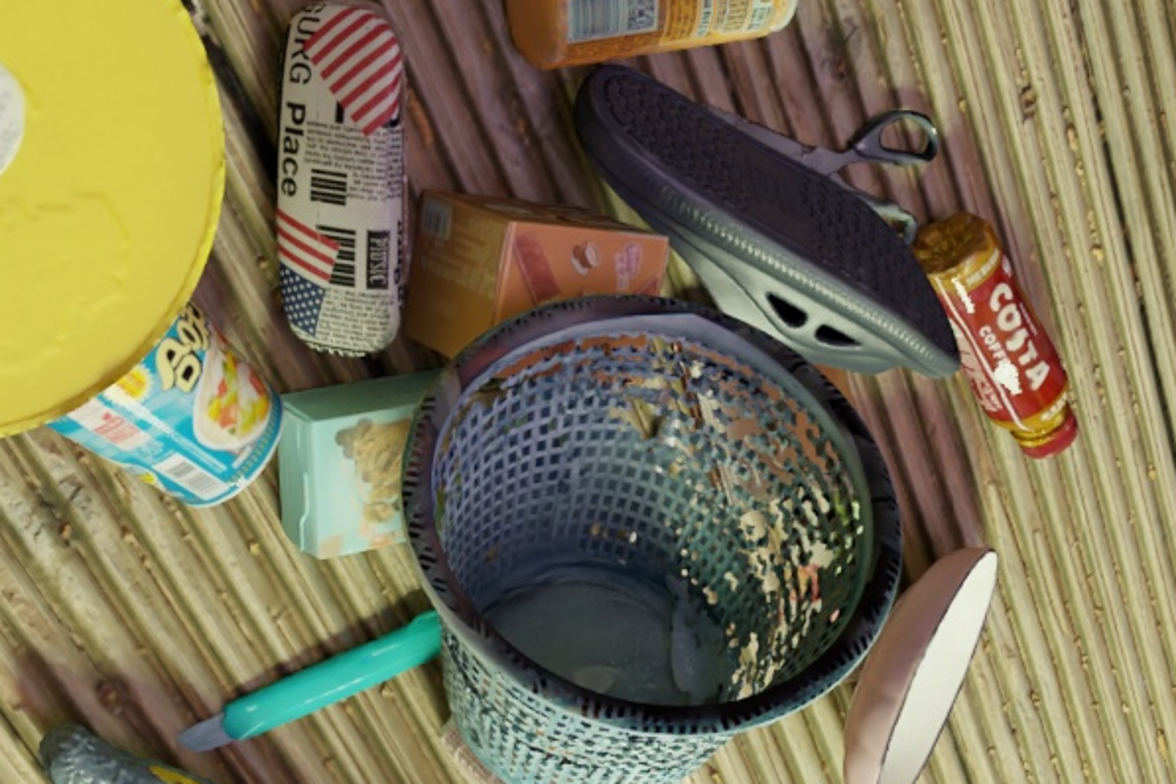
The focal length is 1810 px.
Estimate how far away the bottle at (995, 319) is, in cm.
112.3
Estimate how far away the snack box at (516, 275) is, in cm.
91.2
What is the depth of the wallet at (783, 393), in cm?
105.6
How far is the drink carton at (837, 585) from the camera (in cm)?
111.6
